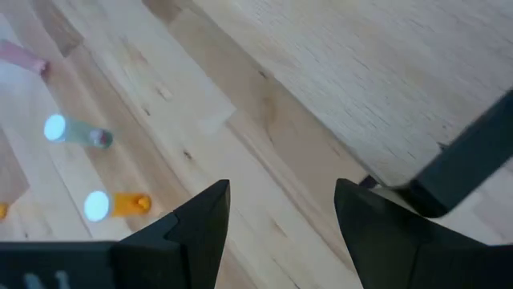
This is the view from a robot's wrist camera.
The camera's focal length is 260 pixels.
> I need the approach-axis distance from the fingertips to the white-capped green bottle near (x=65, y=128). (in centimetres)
15 centimetres
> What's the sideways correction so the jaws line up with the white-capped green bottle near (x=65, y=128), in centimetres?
left: 20 centimetres
